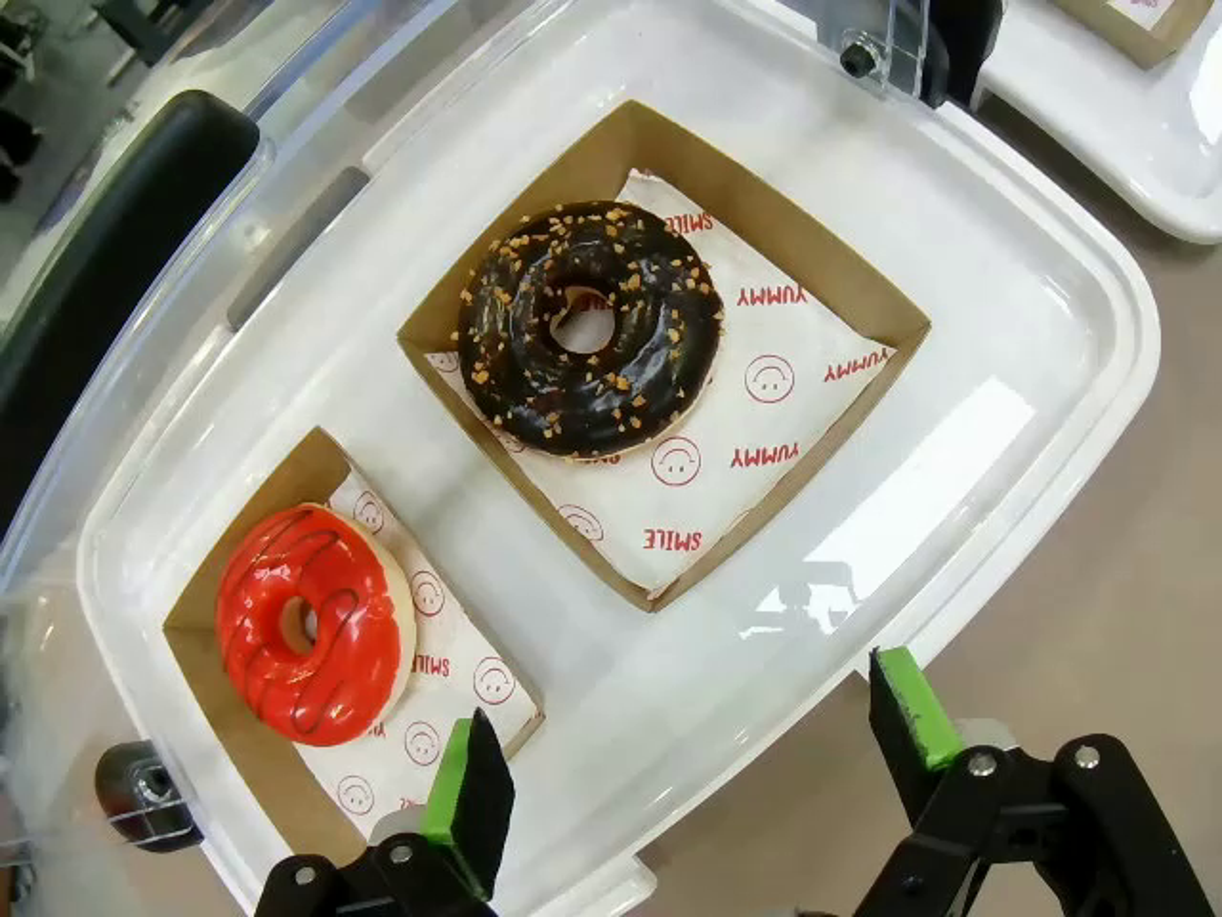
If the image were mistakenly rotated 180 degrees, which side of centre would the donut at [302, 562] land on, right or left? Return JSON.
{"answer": "right"}
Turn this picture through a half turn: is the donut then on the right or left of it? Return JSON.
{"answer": "right"}
